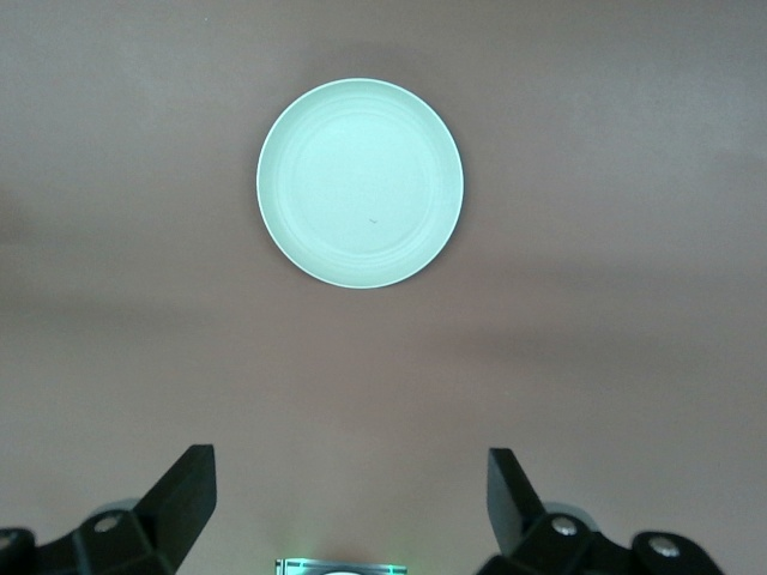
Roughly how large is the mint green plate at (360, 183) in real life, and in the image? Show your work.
Actual size: about 22.6 cm
Edge pixels: (360, 78), (360, 288)
Apparent size = 288 - 78 = 210 px
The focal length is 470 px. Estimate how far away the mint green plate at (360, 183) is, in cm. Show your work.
Depth = focal length * actual size / apparent size = 470 * 22.6 / 210 = 50.6 cm
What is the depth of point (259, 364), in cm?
58.4
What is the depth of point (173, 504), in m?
0.12
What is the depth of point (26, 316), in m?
0.57
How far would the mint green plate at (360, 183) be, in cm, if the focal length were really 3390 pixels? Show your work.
Depth = focal length * actual size / apparent size = 3390 * 22.6 / 210 = 364.8 cm
